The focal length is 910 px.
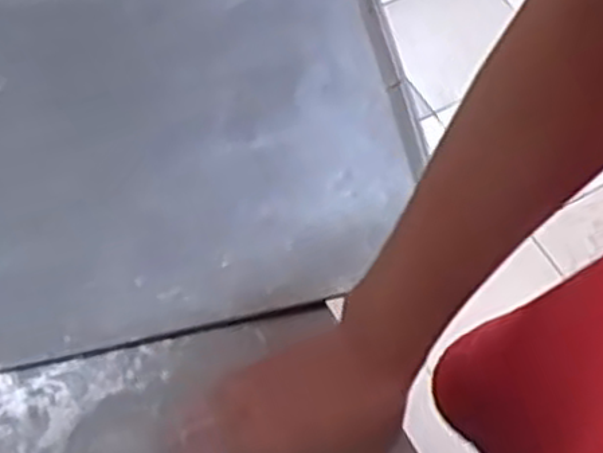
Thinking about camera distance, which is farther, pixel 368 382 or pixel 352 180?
pixel 352 180

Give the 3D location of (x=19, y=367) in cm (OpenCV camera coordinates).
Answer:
(-18.5, 9.3, 62.9)

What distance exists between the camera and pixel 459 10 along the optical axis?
1.897m

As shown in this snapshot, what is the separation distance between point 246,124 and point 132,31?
0.458 ft

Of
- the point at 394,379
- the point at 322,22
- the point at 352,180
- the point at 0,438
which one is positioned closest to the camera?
the point at 394,379

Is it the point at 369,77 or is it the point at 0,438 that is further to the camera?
the point at 369,77

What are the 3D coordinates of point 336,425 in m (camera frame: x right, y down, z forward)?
(0.020, 0.110, 0.506)

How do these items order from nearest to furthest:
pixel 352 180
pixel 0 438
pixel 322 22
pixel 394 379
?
pixel 394 379 → pixel 0 438 → pixel 352 180 → pixel 322 22

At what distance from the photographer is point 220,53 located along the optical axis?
2.513 ft

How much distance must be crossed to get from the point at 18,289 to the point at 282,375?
0.238 m

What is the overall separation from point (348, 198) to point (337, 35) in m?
0.163

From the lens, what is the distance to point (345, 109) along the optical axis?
0.721 m

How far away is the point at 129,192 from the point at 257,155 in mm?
99

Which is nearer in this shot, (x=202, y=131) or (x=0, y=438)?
(x=0, y=438)

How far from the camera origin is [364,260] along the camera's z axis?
0.644 meters

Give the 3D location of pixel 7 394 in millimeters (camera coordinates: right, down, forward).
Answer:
(-191, 110, 625)

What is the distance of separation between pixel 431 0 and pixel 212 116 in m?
1.273

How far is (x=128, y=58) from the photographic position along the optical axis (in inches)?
30.23

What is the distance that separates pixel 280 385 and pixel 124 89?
0.335 m

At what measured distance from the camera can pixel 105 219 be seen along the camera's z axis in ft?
2.249

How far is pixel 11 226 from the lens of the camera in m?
0.694

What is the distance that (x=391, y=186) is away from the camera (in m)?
0.674

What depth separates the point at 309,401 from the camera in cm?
50.9
